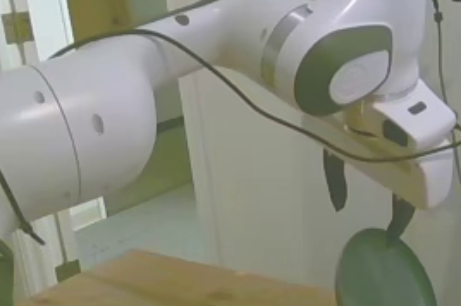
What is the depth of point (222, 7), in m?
0.640
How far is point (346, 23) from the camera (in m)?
0.584
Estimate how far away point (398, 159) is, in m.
0.708
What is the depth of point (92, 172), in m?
0.463
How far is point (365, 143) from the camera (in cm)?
73.9
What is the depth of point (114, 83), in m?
0.470
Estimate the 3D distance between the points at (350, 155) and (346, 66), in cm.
20.6
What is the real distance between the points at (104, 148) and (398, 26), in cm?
30.9
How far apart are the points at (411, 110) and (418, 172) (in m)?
0.064
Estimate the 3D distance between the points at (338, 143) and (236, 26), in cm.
21.2
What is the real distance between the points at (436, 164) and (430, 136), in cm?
3.3
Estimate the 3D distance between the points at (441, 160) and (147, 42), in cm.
31.5
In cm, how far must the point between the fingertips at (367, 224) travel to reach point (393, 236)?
5.6
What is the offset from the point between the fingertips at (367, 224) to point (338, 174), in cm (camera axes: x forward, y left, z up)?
-1.7, 3.9, 6.2
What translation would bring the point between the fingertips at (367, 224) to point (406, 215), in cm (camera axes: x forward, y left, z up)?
-6.7, -3.2, 1.5
